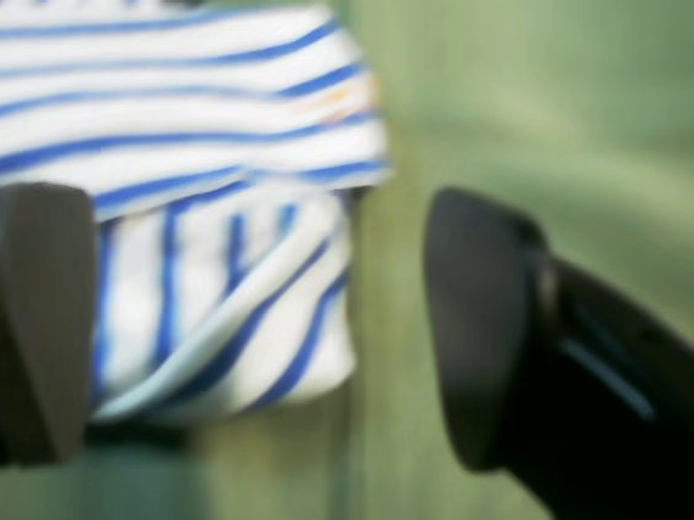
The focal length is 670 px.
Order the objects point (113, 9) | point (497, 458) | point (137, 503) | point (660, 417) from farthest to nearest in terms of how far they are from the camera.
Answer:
point (113, 9), point (137, 503), point (497, 458), point (660, 417)

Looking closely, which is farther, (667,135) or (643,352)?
(667,135)

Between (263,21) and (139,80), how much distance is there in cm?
4.8

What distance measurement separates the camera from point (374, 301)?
0.689ft

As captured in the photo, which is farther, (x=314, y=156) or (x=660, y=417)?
(x=314, y=156)

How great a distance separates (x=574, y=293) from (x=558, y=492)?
0.97 inches

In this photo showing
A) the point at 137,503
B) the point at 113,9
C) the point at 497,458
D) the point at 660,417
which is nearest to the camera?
the point at 660,417

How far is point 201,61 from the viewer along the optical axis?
0.209 m

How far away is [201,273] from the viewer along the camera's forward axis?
0.176 meters

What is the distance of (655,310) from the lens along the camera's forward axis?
223 mm

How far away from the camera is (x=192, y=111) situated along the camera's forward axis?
0.196 meters

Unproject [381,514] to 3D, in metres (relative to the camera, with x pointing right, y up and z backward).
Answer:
(0.009, -0.071, -0.187)

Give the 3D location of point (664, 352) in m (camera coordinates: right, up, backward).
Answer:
(0.033, -0.010, -0.076)

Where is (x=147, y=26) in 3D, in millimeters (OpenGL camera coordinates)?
(-65, 76, -212)

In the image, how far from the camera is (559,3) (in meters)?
0.263

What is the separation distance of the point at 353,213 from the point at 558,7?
0.381 feet

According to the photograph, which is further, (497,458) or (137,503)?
(137,503)

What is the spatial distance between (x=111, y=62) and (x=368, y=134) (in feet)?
0.272

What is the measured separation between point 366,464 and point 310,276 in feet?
0.186

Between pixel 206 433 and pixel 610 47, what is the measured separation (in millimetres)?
197

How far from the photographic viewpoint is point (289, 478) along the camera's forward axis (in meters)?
0.186

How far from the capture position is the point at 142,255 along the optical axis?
173 mm

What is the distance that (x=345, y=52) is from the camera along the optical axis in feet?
0.734
